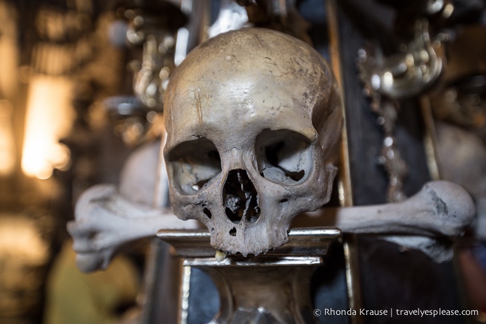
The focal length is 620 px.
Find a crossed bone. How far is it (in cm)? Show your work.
Position in the image: (381, 219)
Endpoints: (67, 226), (472, 216)
Size in the image = √((472 - 67)² + (226 - 216)²) = 405 px
Real size ≈ 39.0 cm
Depth = focal length × real size / size in the image = 620 × 39.0 / 405 = 59.7 cm
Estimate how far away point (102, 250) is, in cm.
65.7
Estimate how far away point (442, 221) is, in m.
0.569
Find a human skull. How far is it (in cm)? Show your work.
Position in the image: (251, 137)
Endpoints: (238, 252), (263, 30)
Size in the image = √((263 - 238)² + (252 - 30)²) = 223 px
Real size ≈ 18.4 cm
Depth = focal length × real size / size in the image = 620 × 18.4 / 223 = 51.2 cm
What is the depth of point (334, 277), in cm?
64.7
